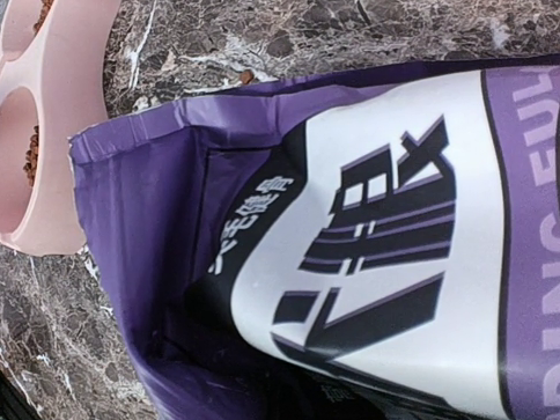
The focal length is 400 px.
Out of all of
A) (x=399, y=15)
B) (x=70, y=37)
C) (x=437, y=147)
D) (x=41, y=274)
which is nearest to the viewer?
(x=437, y=147)

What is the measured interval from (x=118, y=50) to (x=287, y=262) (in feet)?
0.886

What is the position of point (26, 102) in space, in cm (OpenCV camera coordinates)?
(-21.7, -9.1, 28.2)

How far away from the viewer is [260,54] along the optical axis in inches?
8.22

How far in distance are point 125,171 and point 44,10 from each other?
0.345m

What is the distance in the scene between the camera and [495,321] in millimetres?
46

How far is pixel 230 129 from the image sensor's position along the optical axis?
112 millimetres

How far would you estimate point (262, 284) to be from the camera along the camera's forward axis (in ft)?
0.246

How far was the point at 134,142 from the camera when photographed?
0.348ft

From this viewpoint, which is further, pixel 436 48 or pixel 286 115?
pixel 436 48

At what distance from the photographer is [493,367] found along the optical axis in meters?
0.044

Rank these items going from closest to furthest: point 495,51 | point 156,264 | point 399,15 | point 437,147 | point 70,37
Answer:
point 437,147
point 156,264
point 495,51
point 399,15
point 70,37

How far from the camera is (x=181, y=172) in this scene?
0.356ft

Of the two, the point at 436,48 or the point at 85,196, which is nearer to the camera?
the point at 85,196

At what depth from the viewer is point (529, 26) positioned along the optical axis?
14.1cm

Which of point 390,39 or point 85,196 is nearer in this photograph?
point 85,196

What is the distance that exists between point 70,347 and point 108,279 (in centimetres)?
27.7

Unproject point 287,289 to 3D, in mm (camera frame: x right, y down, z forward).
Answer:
(1, 14, 71)

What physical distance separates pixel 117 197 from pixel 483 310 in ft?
0.274

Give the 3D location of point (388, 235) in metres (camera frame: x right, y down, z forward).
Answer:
(0.019, 0.004, 0.067)

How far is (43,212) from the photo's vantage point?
24.4 cm

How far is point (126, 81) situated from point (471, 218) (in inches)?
10.58
